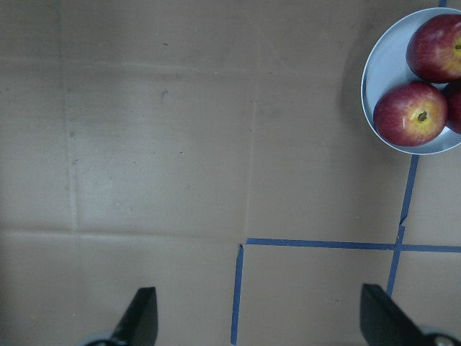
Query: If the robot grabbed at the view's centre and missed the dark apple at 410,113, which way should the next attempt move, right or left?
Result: right
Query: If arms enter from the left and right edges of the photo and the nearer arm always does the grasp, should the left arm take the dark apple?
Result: no
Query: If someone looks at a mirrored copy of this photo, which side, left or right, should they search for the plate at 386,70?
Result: left
